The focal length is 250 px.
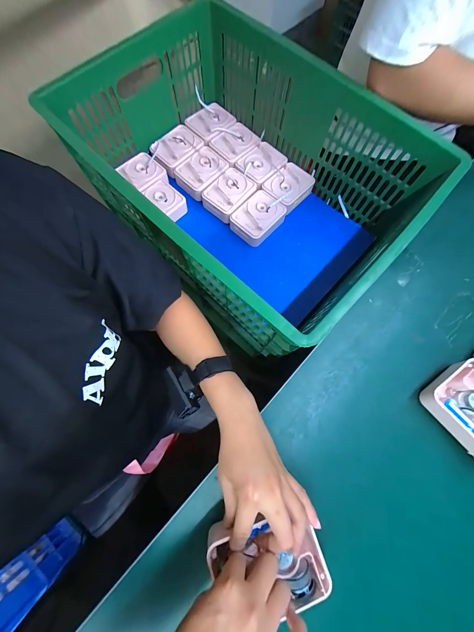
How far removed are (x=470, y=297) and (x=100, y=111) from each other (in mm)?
838

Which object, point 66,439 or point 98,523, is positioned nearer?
point 66,439

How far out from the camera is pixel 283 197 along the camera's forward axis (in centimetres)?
63.1

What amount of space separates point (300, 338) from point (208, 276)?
0.212m

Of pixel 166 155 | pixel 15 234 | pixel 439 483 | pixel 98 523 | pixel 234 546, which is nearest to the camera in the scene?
pixel 15 234

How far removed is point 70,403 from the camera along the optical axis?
21.3cm

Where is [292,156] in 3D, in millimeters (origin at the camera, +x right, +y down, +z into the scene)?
(150, -432, 662)

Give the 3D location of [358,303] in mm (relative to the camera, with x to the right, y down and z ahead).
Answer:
(210, -21, 422)

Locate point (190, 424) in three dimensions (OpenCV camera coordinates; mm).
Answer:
(-102, 239, 542)

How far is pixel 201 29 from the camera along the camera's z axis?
1.769ft

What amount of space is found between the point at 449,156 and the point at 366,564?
0.696 m

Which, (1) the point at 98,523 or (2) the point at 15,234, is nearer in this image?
(2) the point at 15,234

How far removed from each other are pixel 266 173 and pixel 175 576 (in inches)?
31.91

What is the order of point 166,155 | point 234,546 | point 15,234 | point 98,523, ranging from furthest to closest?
point 166,155 > point 98,523 > point 234,546 > point 15,234

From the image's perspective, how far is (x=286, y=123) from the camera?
2.252 feet

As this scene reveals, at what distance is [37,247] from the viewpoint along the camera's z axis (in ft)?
0.623

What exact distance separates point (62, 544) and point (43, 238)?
72.8 centimetres

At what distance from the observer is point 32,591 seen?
0.454 metres

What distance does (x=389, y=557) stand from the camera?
376 millimetres

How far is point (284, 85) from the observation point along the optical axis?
0.568 m

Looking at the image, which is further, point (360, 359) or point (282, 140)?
point (282, 140)

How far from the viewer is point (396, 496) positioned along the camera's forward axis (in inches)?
15.71

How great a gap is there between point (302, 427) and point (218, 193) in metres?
0.572
